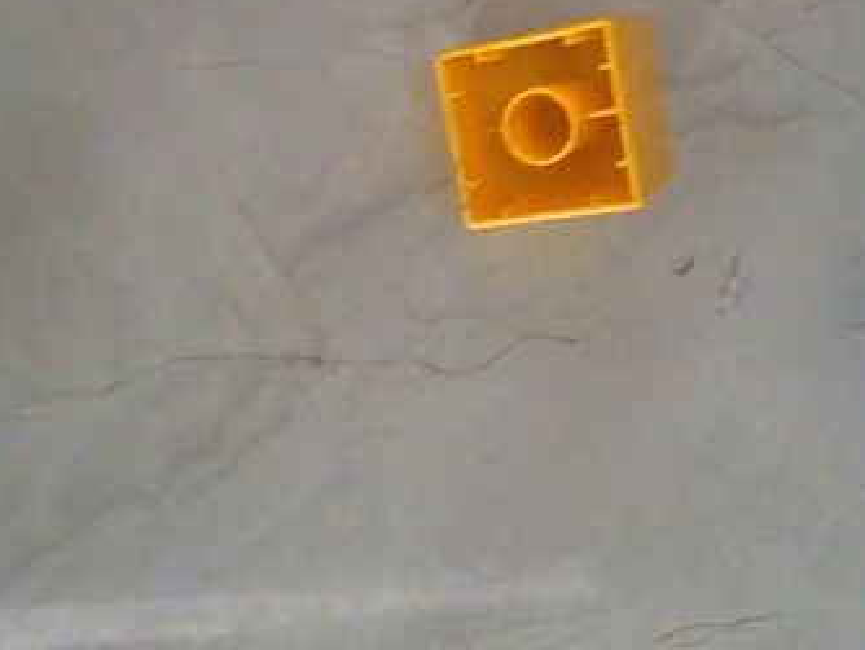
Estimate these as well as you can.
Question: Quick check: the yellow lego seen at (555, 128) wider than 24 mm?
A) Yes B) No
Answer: A)

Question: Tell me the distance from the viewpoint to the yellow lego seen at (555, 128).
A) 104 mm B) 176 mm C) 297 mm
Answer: B)

